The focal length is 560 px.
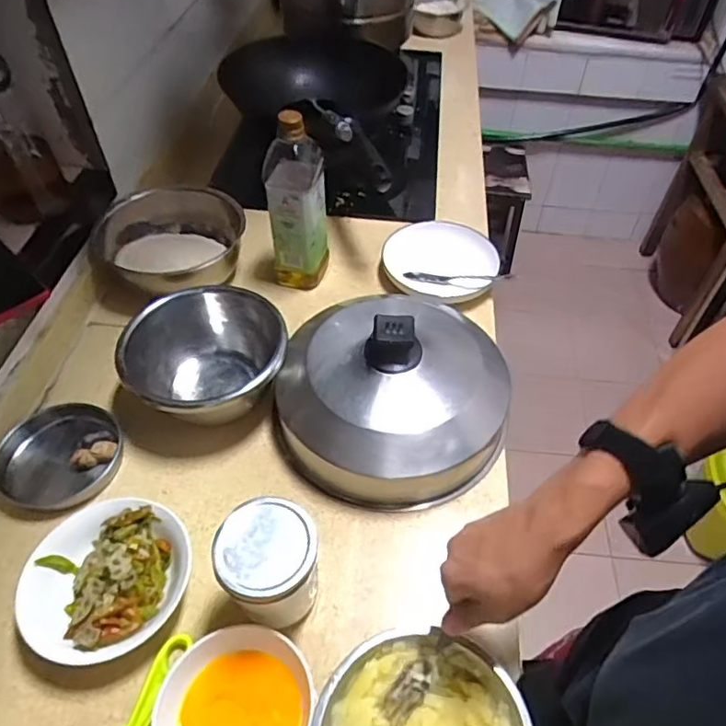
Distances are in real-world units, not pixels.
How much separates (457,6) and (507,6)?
0.45 meters

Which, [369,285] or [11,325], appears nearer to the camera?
[11,325]

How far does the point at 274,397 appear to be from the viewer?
69.7 centimetres

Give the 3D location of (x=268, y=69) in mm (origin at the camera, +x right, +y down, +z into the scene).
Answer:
(-178, -557, 1074)

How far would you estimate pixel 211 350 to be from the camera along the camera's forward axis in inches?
30.52

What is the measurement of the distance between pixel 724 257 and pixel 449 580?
1544 millimetres

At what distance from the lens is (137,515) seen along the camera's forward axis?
1.929ft

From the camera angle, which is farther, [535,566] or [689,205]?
[689,205]

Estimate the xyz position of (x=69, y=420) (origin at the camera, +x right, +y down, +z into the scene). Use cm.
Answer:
(-35.3, 6.9, 70.1)

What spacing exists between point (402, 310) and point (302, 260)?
7.76 inches

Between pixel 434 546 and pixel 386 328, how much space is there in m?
0.24

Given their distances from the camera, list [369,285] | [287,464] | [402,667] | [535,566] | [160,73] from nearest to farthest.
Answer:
[535,566], [402,667], [287,464], [369,285], [160,73]

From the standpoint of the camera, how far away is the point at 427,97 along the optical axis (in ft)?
7.02

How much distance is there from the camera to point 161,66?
3.691ft

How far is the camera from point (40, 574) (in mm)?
561

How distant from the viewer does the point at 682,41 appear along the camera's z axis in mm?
1757

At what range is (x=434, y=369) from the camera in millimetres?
667

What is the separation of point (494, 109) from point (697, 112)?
69.4cm

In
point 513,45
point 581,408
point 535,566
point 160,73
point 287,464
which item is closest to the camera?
point 535,566

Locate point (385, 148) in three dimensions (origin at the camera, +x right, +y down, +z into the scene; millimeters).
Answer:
(53, -495, 1292)

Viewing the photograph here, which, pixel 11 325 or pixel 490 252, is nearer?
pixel 11 325

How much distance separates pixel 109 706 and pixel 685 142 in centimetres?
233.7

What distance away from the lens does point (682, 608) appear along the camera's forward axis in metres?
0.36
